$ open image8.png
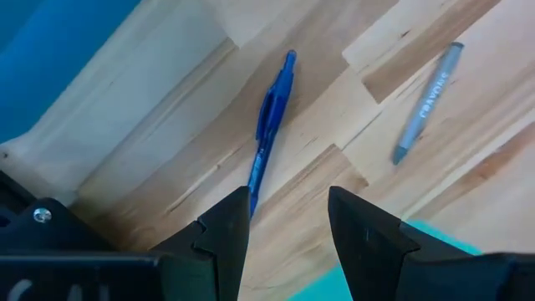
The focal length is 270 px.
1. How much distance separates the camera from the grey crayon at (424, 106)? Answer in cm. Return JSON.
{"value_cm": 18.6}
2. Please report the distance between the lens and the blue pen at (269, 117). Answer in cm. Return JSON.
{"value_cm": 18.0}
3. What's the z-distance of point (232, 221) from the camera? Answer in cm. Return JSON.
{"value_cm": 7.4}
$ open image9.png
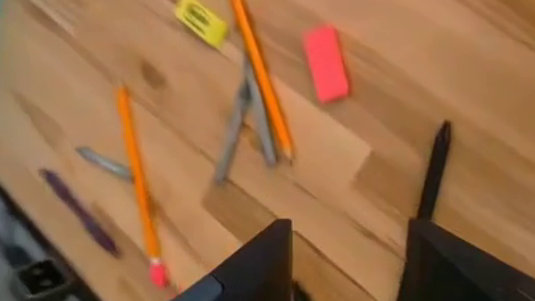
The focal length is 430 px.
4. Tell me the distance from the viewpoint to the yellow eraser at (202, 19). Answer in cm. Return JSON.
{"value_cm": 35.0}
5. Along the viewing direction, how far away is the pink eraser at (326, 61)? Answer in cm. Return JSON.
{"value_cm": 29.3}
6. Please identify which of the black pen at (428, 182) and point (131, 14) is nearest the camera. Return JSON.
{"value": "black pen at (428, 182)"}
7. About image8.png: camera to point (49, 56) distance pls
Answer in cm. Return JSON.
{"value_cm": 16.5}
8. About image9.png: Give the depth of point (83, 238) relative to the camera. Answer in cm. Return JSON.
{"value_cm": 48.1}
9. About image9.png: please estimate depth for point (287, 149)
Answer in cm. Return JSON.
{"value_cm": 31.8}
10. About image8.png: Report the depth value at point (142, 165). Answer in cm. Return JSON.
{"value_cm": 18.6}
